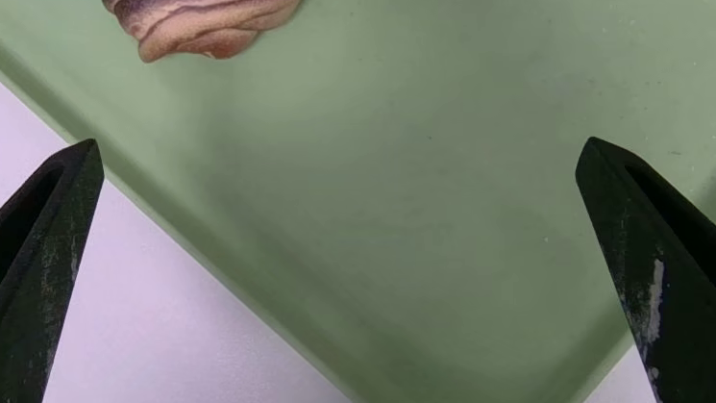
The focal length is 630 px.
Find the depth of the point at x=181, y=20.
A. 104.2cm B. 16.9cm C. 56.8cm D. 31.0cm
B
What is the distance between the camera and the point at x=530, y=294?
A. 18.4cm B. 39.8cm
A
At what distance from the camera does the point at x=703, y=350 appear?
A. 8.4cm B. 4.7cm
A
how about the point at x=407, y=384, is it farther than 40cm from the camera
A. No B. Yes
A
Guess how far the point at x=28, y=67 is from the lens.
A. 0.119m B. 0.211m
B
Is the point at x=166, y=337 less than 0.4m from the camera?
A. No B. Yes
B
